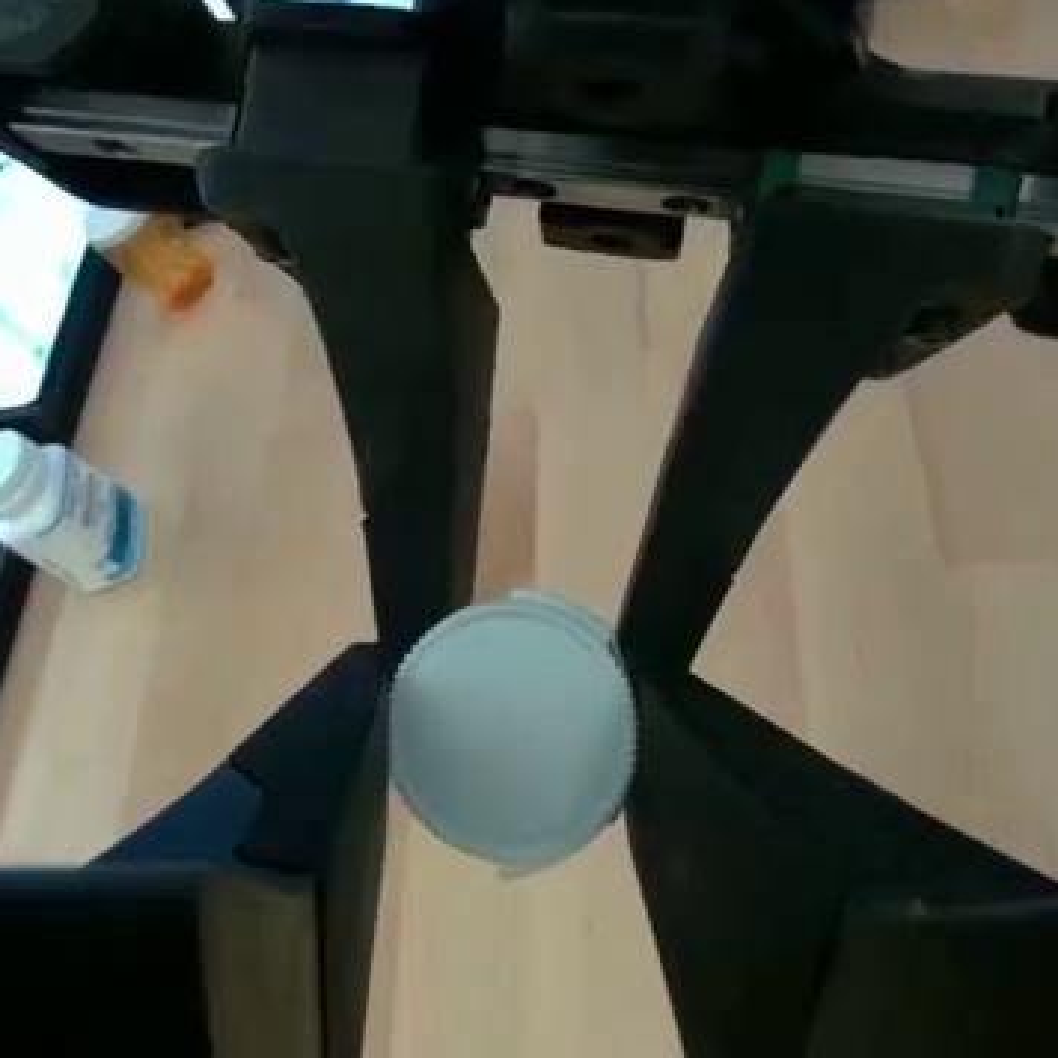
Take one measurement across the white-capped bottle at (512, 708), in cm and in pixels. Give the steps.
Physical size ≈ 3.0 cm
Edge pixels: (512, 592), (512, 875)
Size in pixels = 875 - 592 = 283 px
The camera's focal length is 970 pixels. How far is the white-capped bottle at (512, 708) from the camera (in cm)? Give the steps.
Depth = focal length * physical size / size in pixels = 970 * 3.0 / 283 = 10.3 cm
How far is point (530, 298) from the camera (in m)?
0.448
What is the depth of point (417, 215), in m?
0.112
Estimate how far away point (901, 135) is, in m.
0.112
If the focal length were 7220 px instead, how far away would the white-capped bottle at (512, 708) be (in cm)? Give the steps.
Depth = focal length * physical size / size in pixels = 7220 * 3.0 / 283 = 76.5 cm
